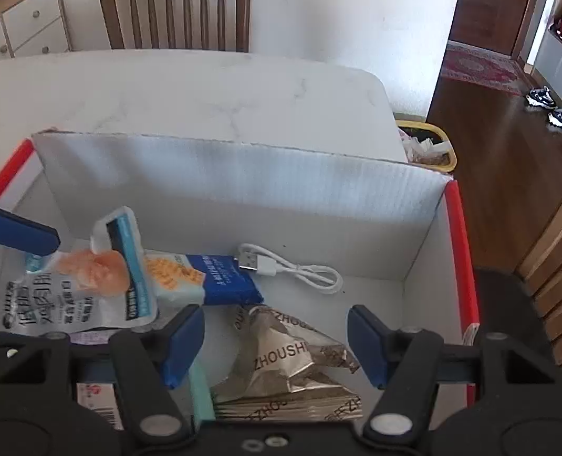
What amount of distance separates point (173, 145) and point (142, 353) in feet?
0.538

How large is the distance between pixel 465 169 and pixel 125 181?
160.7 cm

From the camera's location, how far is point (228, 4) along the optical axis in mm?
999

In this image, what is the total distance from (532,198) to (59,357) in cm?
181.6

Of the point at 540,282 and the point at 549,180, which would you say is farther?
the point at 549,180

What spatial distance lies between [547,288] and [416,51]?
2.671 ft

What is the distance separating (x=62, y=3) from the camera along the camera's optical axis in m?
1.029

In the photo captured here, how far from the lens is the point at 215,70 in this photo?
1.609 ft

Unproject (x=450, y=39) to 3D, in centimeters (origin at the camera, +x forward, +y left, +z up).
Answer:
(237.9, -121.5, 134.3)

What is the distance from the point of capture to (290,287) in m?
0.280

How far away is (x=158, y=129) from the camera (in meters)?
0.403

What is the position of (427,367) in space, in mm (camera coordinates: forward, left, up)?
(74, -31, -29)

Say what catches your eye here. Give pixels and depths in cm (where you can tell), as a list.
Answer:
- bin [428,147]: 120.5 cm
- blue packet [229,280]: 24.0 cm
- white USB cable [292,270]
- marble table [181,94]: 44.9 cm
- brown foil snack bag [292,362]: 19.0 cm

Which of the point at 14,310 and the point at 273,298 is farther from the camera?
the point at 273,298

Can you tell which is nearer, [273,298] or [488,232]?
[273,298]

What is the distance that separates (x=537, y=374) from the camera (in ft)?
0.224

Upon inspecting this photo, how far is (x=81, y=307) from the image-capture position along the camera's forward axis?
0.202m

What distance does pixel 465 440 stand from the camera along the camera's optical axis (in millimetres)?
50
